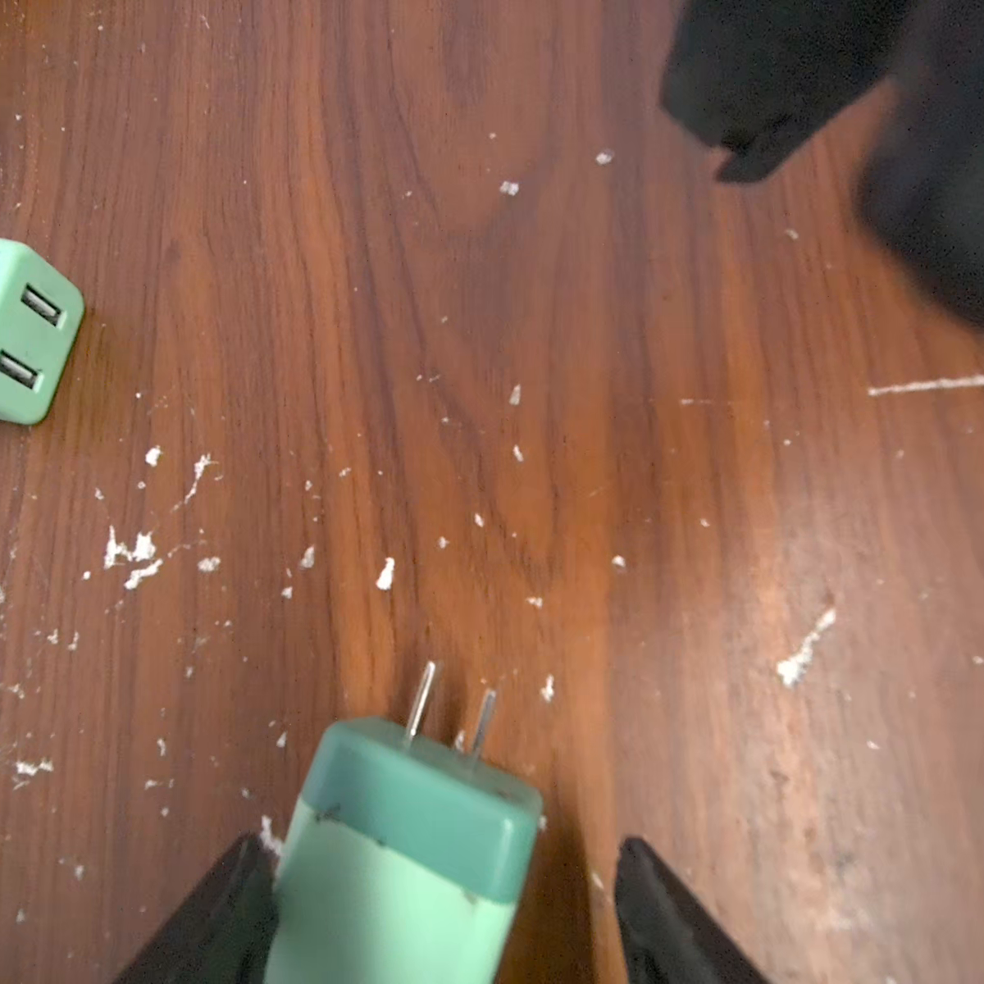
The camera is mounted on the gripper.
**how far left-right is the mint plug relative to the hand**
0.2 inches to the left

